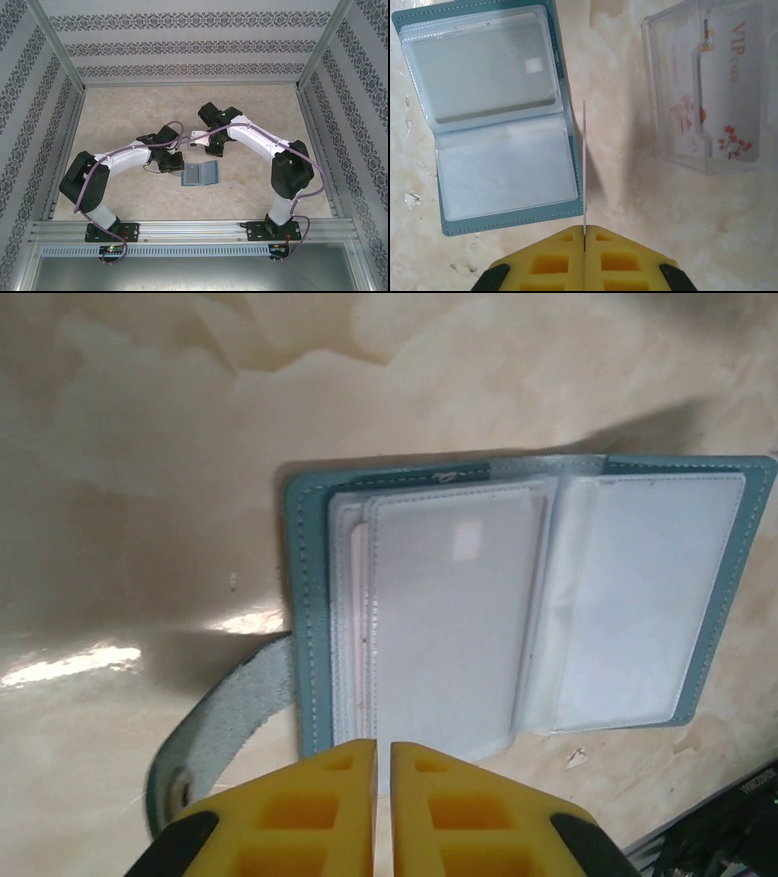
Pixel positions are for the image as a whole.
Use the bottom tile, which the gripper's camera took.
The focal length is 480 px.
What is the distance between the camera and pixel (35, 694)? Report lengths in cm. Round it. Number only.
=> 10
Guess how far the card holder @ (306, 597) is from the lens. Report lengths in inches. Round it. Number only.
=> 5
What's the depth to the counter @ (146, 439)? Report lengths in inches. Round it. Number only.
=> 4
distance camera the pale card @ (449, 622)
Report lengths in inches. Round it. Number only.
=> 5
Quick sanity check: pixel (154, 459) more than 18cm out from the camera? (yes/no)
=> No
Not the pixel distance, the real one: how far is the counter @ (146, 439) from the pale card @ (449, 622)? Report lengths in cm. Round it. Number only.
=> 9
